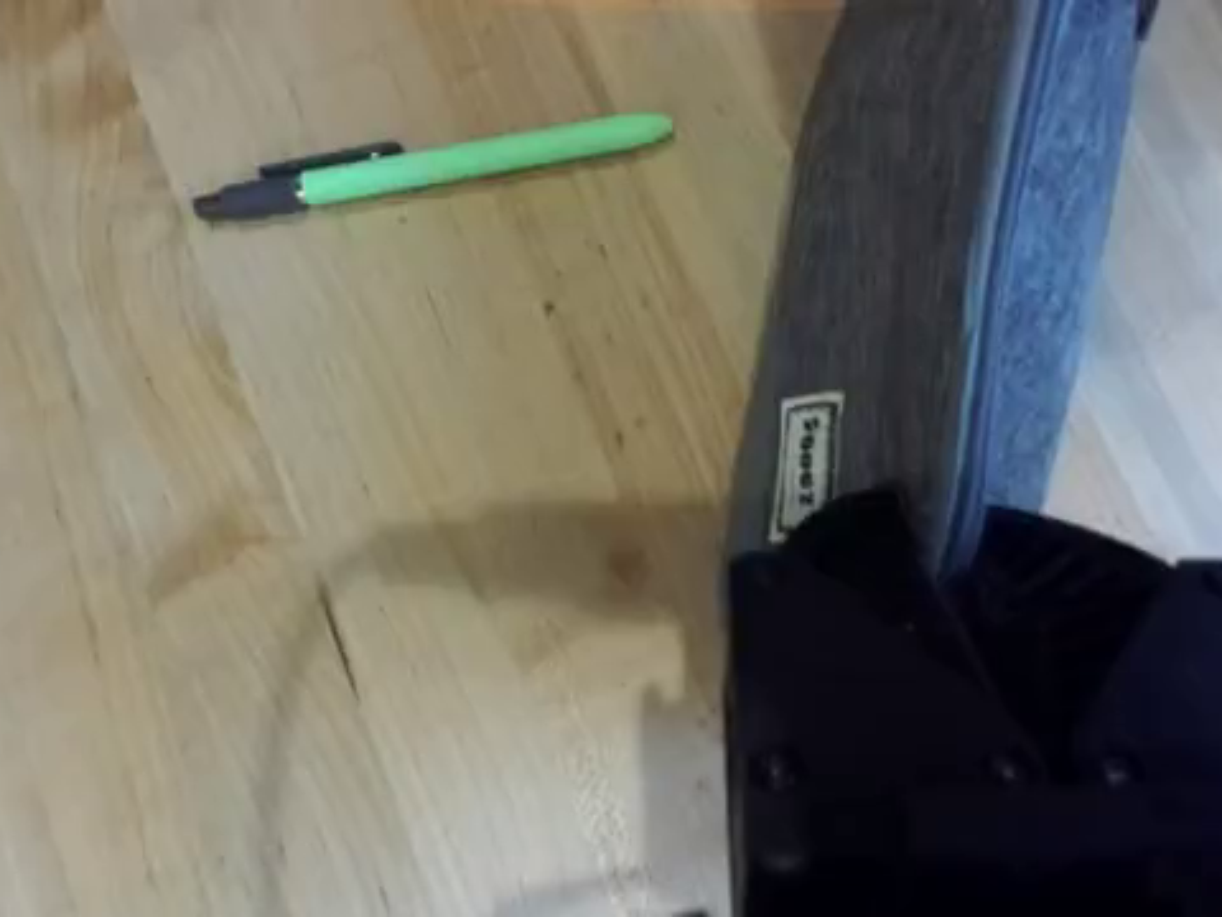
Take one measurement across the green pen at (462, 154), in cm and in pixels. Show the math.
Physical span ≈ 14.7 cm
Opposite edges: (193, 204), (666, 117)
Span in the image = √((666 - 193)² + (204 - 117)²) = 481 px
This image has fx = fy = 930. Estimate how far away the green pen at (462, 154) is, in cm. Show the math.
Distance from the camera = focal length · physical span / span in the image = 930 · 14.7 / 481 = 28.4 cm
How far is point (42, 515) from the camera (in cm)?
27.6
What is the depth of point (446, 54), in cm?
29.7
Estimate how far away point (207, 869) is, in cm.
26.0
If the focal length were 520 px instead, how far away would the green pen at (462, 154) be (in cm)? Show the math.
Distance from the camera = focal length · physical span / span in the image = 520 · 14.7 / 481 = 15.9 cm
